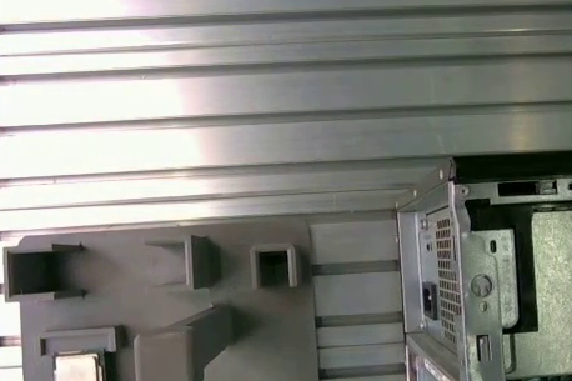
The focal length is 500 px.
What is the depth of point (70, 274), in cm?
36.7
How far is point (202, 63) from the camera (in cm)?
38.4
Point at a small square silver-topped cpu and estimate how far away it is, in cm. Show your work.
Location: (76, 371)
Endpoints: (54, 379), (102, 375)
Size in pixels = √((102 - 54)² + (379 - 375)²) = 48 px
True size ≈ 3.4 cm
Depth = focal length × true size / size in pixels = 500 × 3.4 / 48 = 35.4 cm
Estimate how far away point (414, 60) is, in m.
0.391
